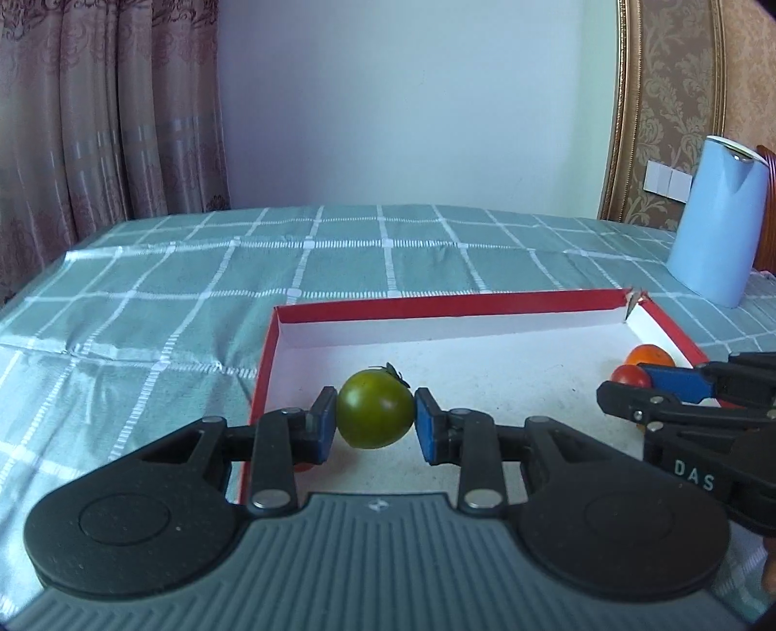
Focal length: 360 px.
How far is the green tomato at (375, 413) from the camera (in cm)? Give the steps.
True span ~ 3.1 cm
Endpoints: (362, 370), (385, 445)
Span in the image = sqrt((385 - 362)**2 + (445 - 370)**2) = 78 px
Depth = focal length * true span / span in the image = 360 * 3.1 / 78 = 14.3 cm
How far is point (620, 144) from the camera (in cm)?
73.2
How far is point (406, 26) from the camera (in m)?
0.80
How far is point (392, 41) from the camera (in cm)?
82.8
